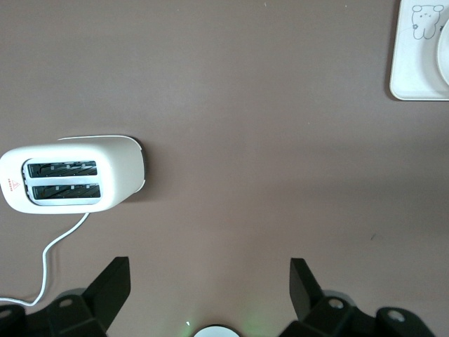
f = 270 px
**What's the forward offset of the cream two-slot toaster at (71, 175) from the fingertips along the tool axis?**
0.346m

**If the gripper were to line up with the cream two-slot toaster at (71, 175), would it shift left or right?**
left

